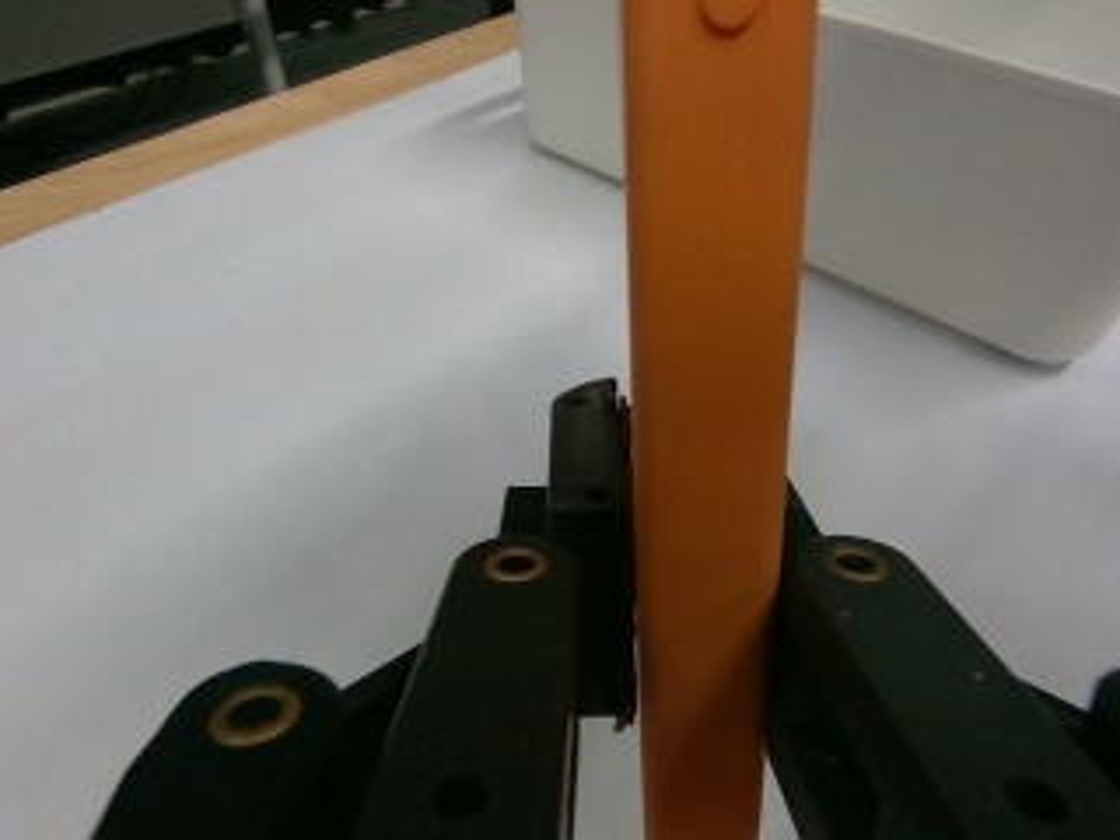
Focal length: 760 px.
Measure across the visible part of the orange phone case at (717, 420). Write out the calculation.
Real size ≈ 1.3 cm
Edge pixels: (635, 420), (789, 420)
Apparent size = 789 - 635 = 154 px
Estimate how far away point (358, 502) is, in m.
0.22
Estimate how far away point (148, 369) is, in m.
0.26
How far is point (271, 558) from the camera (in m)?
0.21
